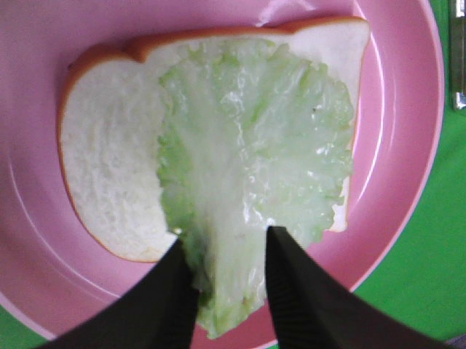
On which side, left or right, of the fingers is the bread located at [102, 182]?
left
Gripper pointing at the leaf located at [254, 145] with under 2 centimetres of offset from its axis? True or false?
false
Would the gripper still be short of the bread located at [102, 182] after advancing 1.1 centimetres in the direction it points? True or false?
true
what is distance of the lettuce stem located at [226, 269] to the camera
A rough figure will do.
10 centimetres
